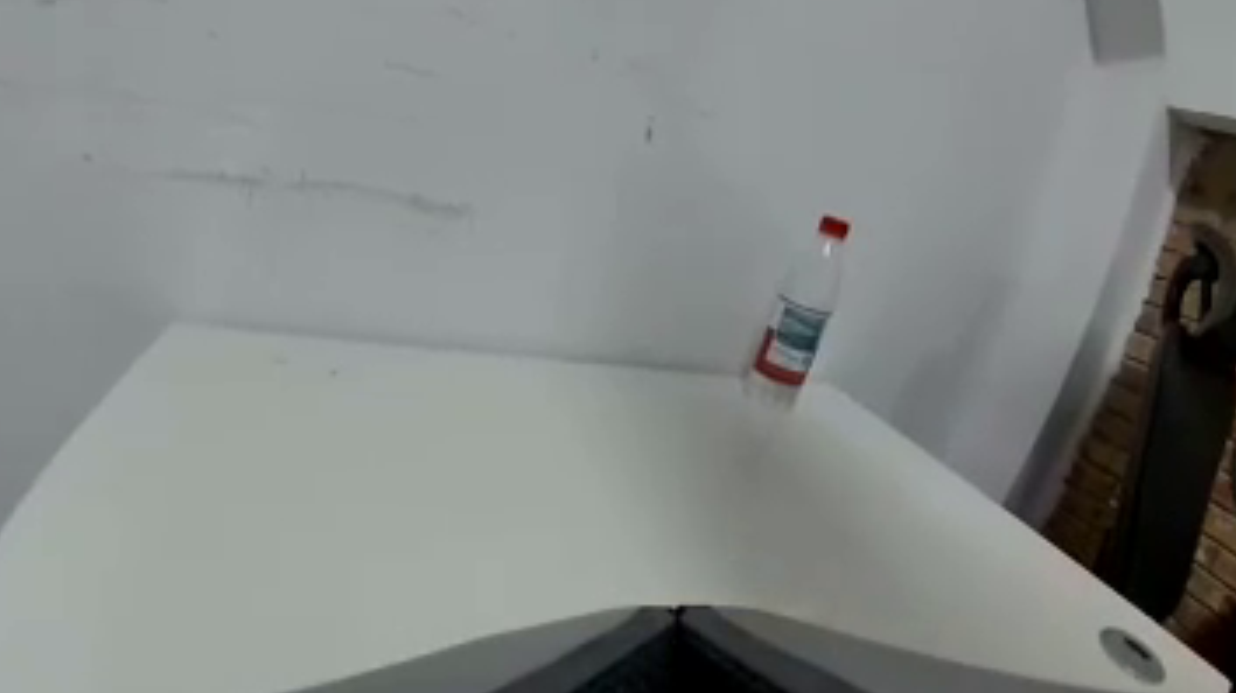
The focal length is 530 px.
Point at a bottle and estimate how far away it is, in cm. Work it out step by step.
Pixel: (786, 358)
Edge pixels: (768, 399), (835, 219)
Span in the image = sqrt((835 - 768)^2 + (399 - 219)^2) = 192 px
Physical span: about 22.2 cm
Depth = focal length * physical span / span in the image = 530 * 22.2 / 192 = 61.3 cm
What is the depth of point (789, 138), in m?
0.62
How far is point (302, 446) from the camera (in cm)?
32.4
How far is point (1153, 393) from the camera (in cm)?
47.8
